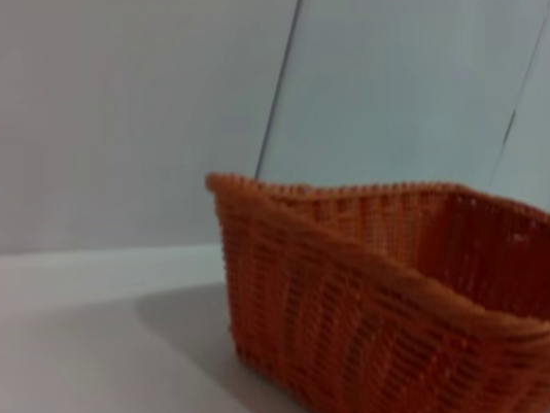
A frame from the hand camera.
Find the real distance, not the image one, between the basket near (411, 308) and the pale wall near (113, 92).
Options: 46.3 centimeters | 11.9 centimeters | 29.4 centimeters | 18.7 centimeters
29.4 centimeters
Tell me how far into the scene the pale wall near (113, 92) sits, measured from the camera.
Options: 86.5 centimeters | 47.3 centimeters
47.3 centimeters
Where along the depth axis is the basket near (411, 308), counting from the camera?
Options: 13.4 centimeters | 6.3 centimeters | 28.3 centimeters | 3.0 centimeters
28.3 centimeters
